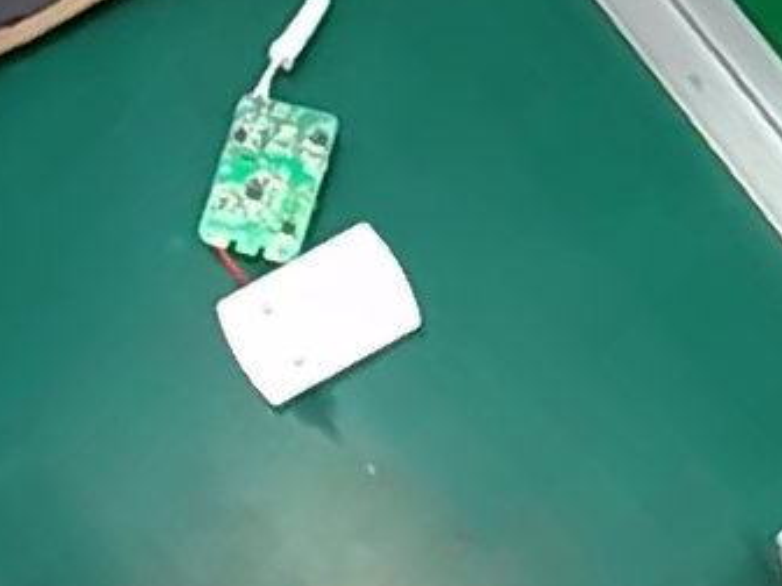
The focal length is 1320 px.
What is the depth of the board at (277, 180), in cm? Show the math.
Edge pixels: (291, 103), (242, 259)
True size ~ 5.5 cm
Size in pixels = sqrt((291 - 242)**2 + (259 - 103)**2) = 164 px
Distance = focal length * true size / size in pixels = 1320 * 5.5 / 164 = 44.3 cm
